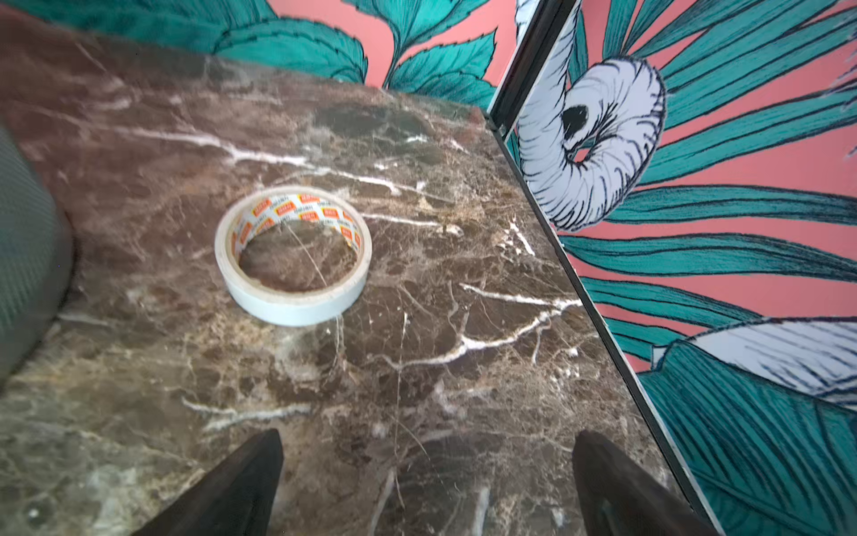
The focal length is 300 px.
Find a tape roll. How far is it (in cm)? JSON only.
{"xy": [287, 203], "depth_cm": 21.4}
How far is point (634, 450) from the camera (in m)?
0.20
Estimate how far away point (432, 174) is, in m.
0.31
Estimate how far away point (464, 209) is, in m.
0.29
